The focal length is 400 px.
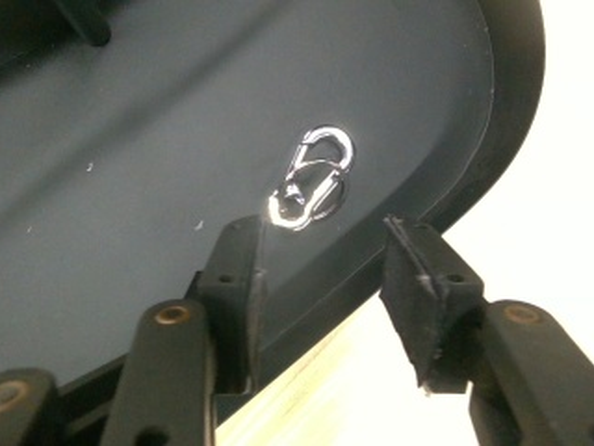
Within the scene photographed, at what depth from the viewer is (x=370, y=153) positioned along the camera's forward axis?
177mm

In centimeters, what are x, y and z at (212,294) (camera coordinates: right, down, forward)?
(-1.6, 1.3, 7.3)

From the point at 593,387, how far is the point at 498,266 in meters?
0.143

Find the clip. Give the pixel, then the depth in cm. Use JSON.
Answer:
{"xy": [314, 181], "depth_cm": 17.2}

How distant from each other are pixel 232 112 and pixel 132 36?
5.0 cm

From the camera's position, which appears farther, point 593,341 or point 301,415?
point 593,341

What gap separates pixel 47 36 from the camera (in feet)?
0.505

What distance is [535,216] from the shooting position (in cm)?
19.1

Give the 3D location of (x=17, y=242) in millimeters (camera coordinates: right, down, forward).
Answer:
(-109, 8, 153)

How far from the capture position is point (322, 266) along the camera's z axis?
6.77 inches

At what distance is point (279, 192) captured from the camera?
0.556 feet

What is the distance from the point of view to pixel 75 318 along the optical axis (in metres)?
0.156

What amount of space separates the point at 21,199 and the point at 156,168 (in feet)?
0.174

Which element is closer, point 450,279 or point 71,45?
point 450,279

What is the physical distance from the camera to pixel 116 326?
15.8 centimetres

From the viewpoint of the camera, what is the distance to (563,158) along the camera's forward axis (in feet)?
0.636

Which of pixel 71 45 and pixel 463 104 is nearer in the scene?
pixel 71 45

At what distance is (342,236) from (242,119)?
65mm
